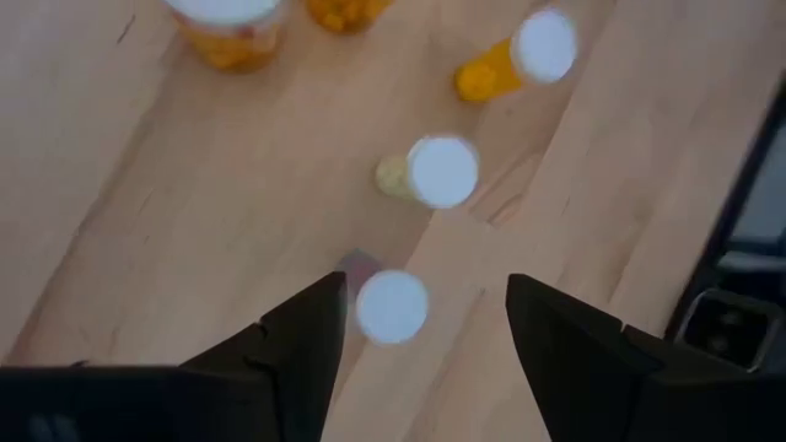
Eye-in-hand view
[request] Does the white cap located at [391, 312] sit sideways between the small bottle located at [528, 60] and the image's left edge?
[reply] Yes.
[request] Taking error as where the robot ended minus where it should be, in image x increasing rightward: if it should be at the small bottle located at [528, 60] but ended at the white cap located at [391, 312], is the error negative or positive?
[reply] Negative.
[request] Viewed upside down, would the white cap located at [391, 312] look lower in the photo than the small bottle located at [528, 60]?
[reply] No.
